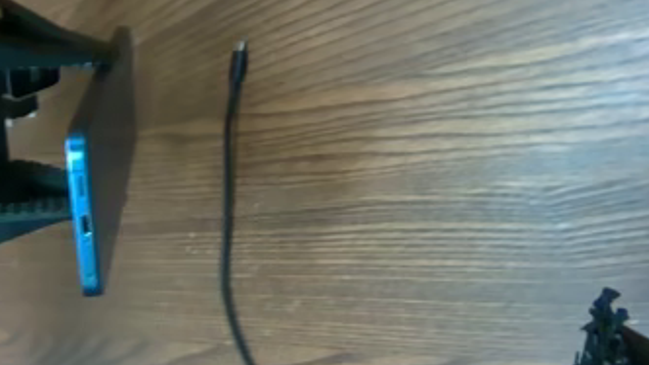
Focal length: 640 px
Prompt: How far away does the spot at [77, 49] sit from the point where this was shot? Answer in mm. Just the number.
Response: 286

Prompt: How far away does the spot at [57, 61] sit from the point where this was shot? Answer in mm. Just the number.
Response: 280

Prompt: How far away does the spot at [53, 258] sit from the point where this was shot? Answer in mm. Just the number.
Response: 560

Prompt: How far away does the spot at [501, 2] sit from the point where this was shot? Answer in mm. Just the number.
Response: 346

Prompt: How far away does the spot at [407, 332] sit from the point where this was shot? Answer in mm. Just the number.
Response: 390

